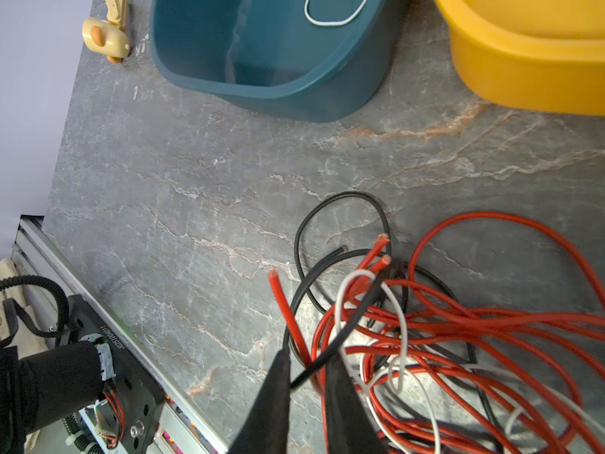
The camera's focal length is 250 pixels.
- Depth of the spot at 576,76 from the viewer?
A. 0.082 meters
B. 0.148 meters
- A.
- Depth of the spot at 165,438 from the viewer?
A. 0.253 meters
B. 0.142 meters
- A.
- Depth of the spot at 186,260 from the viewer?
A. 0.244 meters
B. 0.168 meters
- A.
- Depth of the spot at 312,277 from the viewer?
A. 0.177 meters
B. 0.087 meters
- A.
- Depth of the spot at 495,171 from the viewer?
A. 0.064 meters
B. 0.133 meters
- B.
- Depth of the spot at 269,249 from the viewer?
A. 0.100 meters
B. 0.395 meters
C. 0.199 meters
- C.
